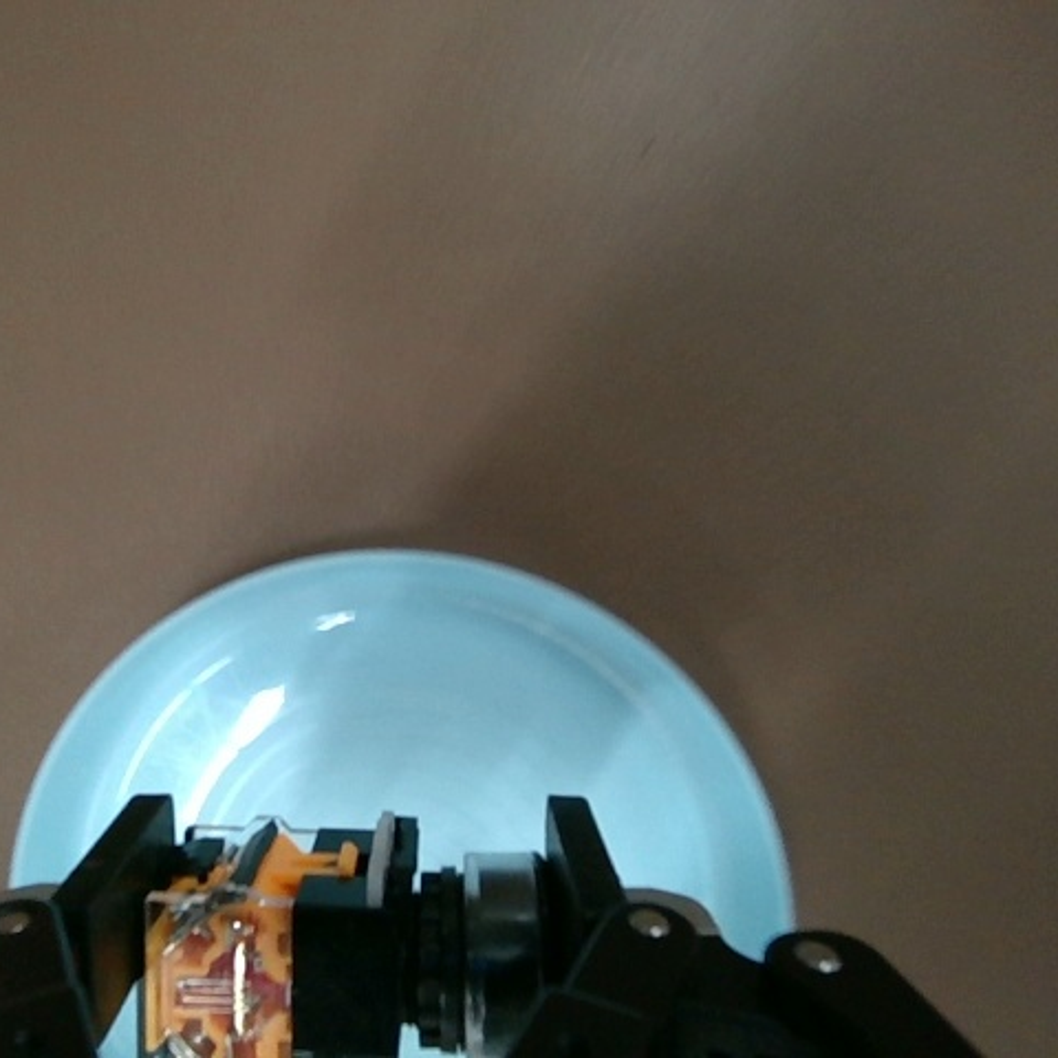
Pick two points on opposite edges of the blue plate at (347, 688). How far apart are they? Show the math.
True size: about 15.7 cm
Edge pixels: (78, 705), (749, 768)
Apparent size = sqrt((749 - 78)^2 + (768 - 705)^2) = 674 px
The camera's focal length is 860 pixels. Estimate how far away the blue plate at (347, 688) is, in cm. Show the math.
Distance from the camera = focal length * true size / apparent size = 860 * 15.7 / 674 = 20.0 cm
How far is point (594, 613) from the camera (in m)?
0.194
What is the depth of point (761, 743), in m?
0.211
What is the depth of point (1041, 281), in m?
0.200
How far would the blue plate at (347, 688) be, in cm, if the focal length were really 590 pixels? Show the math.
Distance from the camera = focal length * true size / apparent size = 590 * 15.7 / 674 = 13.7 cm
